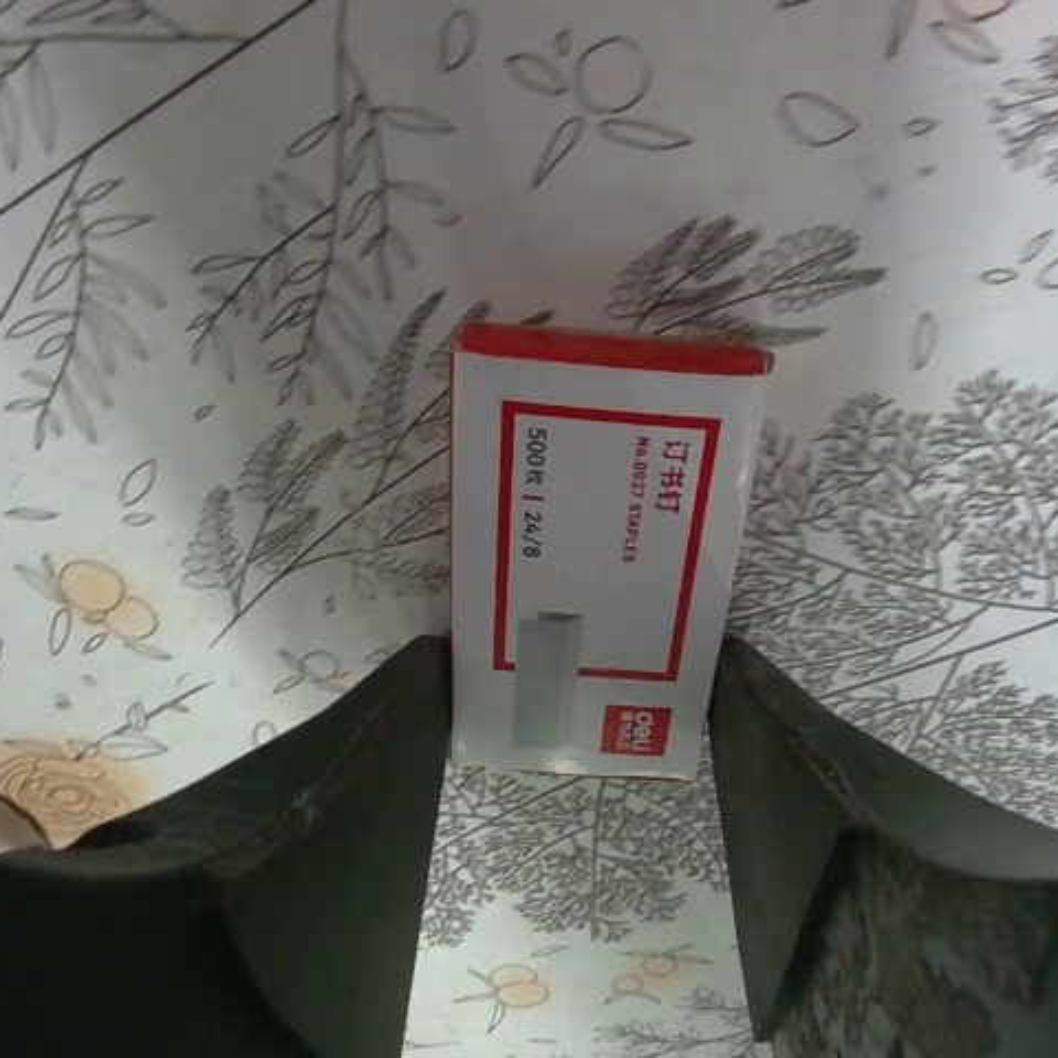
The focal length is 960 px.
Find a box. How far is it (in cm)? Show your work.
Location: (602, 419)
Edges: (453, 542), (735, 564)
Span in the image = √((735 - 453)² + (564 - 542)²) = 283 px
Actual span ≈ 3.9 cm
Distance from the camera = focal length · actual span / span in the image = 960 · 3.9 / 283 = 13.2 cm
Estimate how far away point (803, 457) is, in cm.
13.3
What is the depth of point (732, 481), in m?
0.126
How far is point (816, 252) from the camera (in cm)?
11.8
